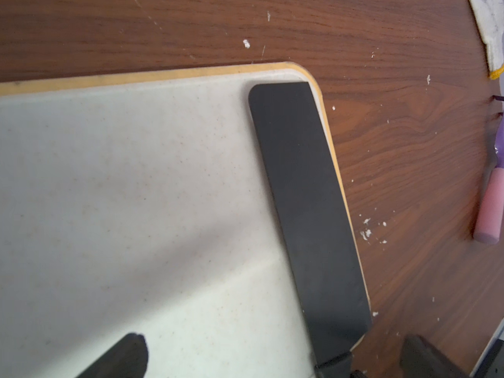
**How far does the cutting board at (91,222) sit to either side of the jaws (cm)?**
7.9 centimeters left

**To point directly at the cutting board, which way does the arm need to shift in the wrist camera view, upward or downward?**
up

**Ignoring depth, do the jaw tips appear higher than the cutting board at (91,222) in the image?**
no

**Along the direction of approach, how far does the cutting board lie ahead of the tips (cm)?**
3.2 centimeters

